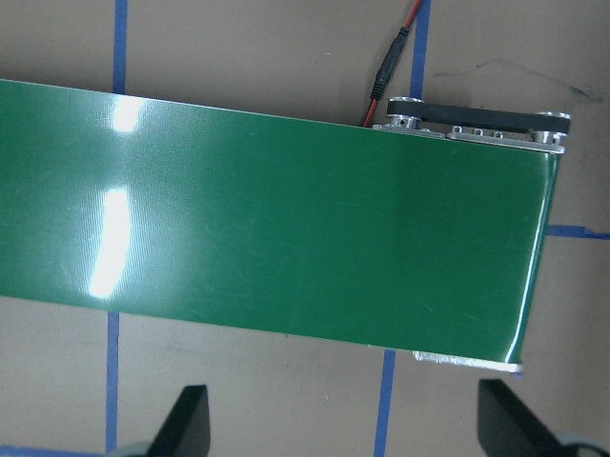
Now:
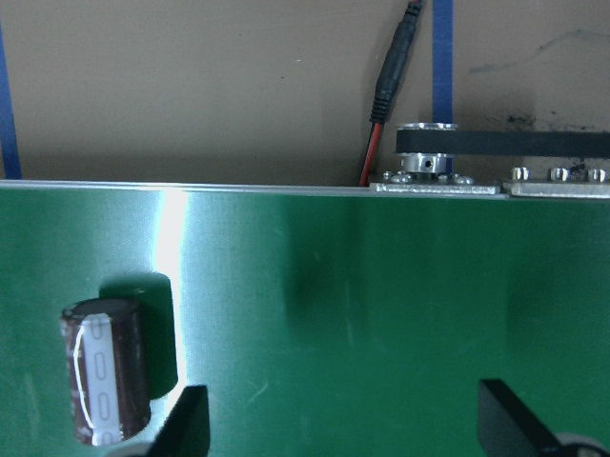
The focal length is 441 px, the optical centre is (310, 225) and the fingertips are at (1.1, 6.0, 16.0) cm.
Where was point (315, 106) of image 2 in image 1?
[335, 83]
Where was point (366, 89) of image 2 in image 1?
[369, 78]
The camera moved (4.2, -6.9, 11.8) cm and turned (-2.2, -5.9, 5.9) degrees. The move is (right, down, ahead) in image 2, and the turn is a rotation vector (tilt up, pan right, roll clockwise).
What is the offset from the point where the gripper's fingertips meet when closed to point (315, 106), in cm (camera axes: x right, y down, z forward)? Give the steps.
Same point in image 1: (335, 83)
Lens distortion: small
Corrected for the turn = (335, 83) rotated by (2.2, 5.9, -5.9) degrees = (366, 58)
Disparity in x = 366 - 315 = 51 px
Pixels from centre = 366 - 310 = 56 px
Depth = (focal length * move right - pixels from centre * move ahead) / disparity = (441 * 4.2 - 56 * 11.8) / 51 = (1852.2 - 660.8) / 51 = 1191.4 / 51 = 23.4 cm
Right of the camera = (x - centre x) * depth / focal length = (315 - 310) * 23.4 / 441 = 0.3 cm
Down from the camera = (y - centre y) * depth / focal length = (106 - 225) * 23.4 / 441 = -6.3 cm
Offset = (right, down, depth) - fingertips = (0.3, -6.3, 23.4) - (1.1, 6.0, 16.0) = (-0.8, -12.3, 7.4) cm
Between the fingers? no
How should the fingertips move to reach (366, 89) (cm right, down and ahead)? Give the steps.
Same point in image 1: (369, 78)
Lens distortion: small
Corrected for the turn = (369, 78) rotated by (2.2, 5.9, -5.9) degrees = (400, 48)
Disparity in y = 48 - 89 = -41 px
Pixels from centre = 48 - 225 = -177 px
Depth = (focal length * move down - pixels from centre * move ahead) / disparity = (441 * (-6.9) - (-177) * 11.8) / (-41) = (-3042.9 - (-2088.6)) / (-41) = -954.3 / (-41) = 23.3 cm
Right of the camera = (x - centre x) * depth / focal length = (366 - 310) * 23.3 / 441 = 3.0 cm
Down from the camera = (y - centre y) * depth / focal length = (89 - 225) * 23.3 / 441 = -7.2 cm
Offset = (right, down, depth) - fingertips = (3.0, -7.2, 23.3) - (1.1, 6.0, 16.0) = (1.9, -13.2, 7.3) cm
Between the fingers? no
